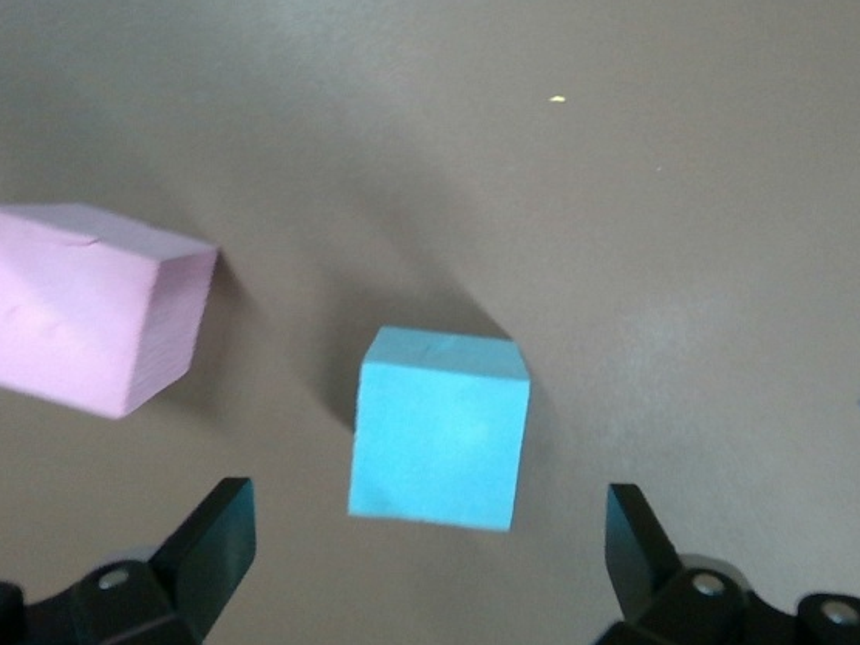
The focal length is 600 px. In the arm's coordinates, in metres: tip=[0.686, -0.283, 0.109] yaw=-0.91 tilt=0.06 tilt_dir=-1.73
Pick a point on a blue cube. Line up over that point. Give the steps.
Blue cube: pixel (441, 396)
Going straight down, the gripper lands at: (434, 440)
Offset right in the image ≈ 0.003 m
Offset up in the image ≈ 0.017 m
Image right, in the arm's axes = (cos(yaw), sin(yaw)) = (cos(-0.91), sin(-0.91)) = (0.614, -0.790)
Image up, in the arm's axes = (-sin(yaw), cos(yaw)) = (0.790, 0.614)
Move = offset right × image right + offset up × image up = 0.003 × (0.614, -0.790) + 0.017 × (0.790, 0.614) = (0.015, 0.008) m
New position = tip + move = (0.686, -0.283) + (0.015, 0.008) = (0.701, -0.275) m
Distance to move = √(0.015² + 0.008²) = 0.017 m
Lined up already (within 0.02 m)? 0.017 < 0.02, so yes
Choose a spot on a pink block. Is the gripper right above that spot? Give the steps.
Pink block: pixel (87, 303)
Going straight down, the gripper lands at: (434, 440)
Offset right in the image ≈ -0.120 m
Offset up in the image ≈ 0.053 m
Image right, in the arm's axes = (cos(yaw), sin(yaw)) = (cos(-0.91), sin(-0.91)) = (0.614, -0.790)
Image up, in the arm's axes = (-sin(yaw), cos(yaw)) = (0.790, 0.614)
Move = offset right × image right + offset up × image up = -0.120 × (0.614, -0.790) + 0.053 × (0.790, 0.614) = (-0.032, 0.127) m
New position = tip + move = (0.686, -0.283) + (-0.032, 0.127) = (0.654, -0.156) m
Distance to move = √((-0.032)² + 0.127²) = 0.131 m
Lined up (within 0.02 m)? 0.131 ≥ 0.02, so no
